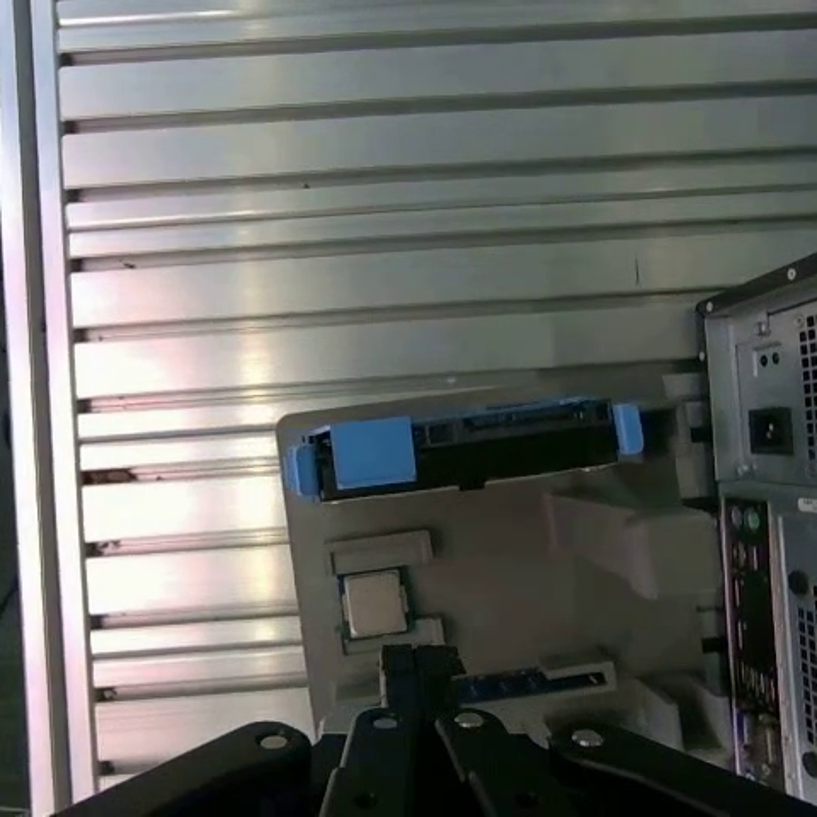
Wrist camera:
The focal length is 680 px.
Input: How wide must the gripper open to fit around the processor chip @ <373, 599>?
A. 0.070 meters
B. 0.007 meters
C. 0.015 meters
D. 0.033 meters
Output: D
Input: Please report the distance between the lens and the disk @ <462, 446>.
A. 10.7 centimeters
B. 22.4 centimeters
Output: B
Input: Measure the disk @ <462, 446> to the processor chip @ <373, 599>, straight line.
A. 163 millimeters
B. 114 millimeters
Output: A
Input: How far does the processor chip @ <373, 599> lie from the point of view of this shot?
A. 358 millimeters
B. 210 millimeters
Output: A
